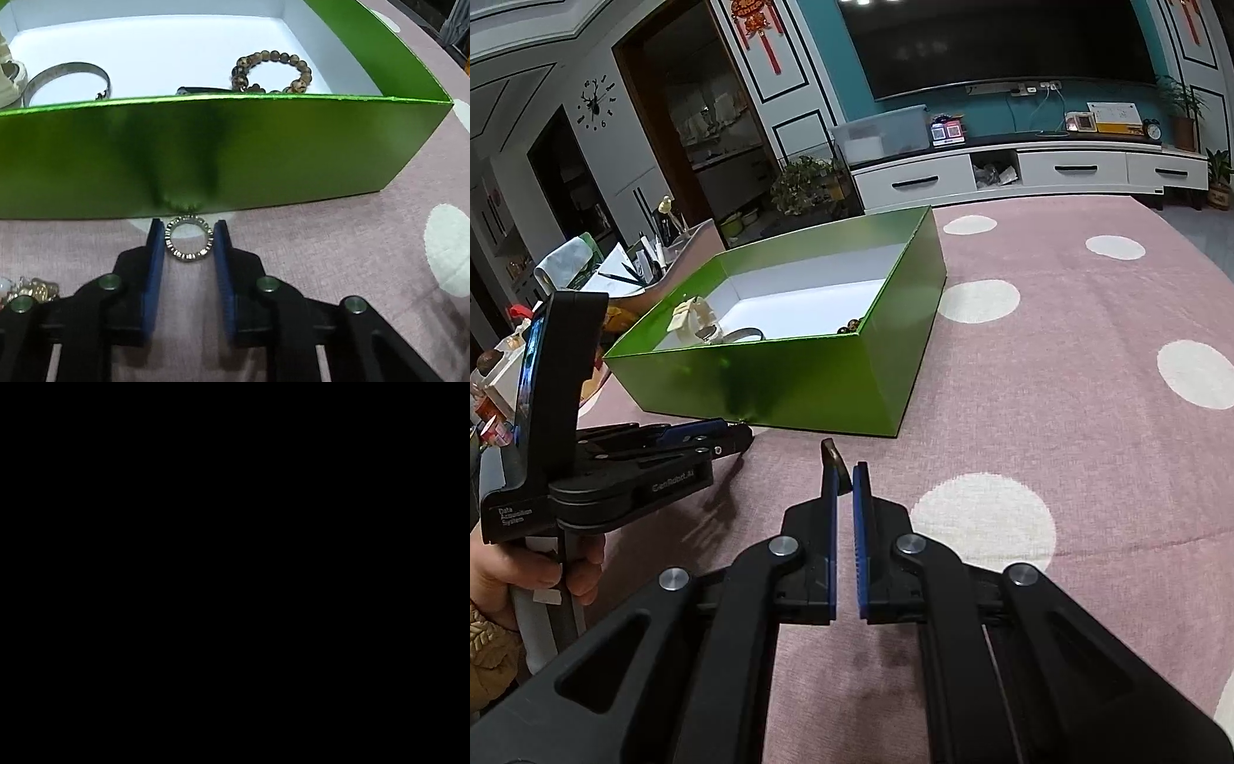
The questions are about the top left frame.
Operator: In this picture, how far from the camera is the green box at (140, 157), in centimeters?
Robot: 8.9 centimeters.
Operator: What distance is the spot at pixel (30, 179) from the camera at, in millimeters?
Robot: 88 millimeters.
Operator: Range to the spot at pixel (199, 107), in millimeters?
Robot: 76 millimeters.
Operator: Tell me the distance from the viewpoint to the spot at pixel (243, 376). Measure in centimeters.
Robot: 10.4 centimeters.
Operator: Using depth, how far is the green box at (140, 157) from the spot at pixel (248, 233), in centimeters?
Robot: 6.8 centimeters.
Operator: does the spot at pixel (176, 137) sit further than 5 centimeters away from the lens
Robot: Yes.
